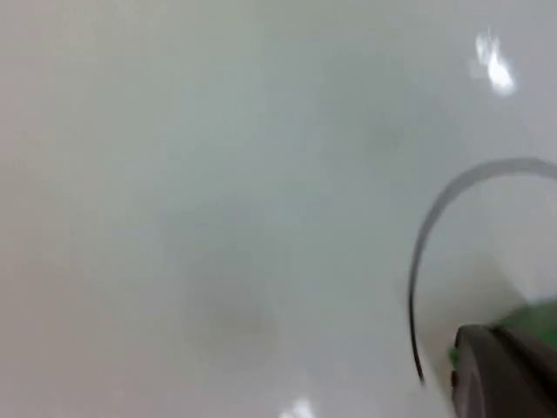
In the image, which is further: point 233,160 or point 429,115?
point 429,115

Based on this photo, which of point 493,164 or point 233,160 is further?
point 493,164

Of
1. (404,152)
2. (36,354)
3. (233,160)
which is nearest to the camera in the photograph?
(36,354)

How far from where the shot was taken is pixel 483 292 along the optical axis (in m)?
0.228

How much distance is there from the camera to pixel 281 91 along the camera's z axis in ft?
0.722

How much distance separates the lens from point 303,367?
0.201 metres

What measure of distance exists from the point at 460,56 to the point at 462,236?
8.5 centimetres

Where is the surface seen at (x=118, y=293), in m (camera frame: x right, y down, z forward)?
(-0.057, 0.026, 0.188)

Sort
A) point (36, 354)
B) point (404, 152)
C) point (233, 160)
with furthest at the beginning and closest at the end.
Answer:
1. point (404, 152)
2. point (233, 160)
3. point (36, 354)

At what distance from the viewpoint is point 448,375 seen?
215 mm

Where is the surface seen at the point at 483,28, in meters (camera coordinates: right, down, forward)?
(0.096, -0.091, 0.257)

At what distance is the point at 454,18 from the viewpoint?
253mm

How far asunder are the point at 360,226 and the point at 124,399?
10.9 cm

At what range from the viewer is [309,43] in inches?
8.97

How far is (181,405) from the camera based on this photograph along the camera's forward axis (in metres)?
0.187

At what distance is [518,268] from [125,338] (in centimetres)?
16.6

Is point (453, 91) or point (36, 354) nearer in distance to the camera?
point (36, 354)

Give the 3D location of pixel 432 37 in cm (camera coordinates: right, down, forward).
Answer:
(6.9, -8.3, 24.7)

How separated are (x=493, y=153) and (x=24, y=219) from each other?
19.5 cm

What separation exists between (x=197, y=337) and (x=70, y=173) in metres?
0.074

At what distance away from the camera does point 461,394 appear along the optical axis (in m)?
0.115

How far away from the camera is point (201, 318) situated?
19.4cm
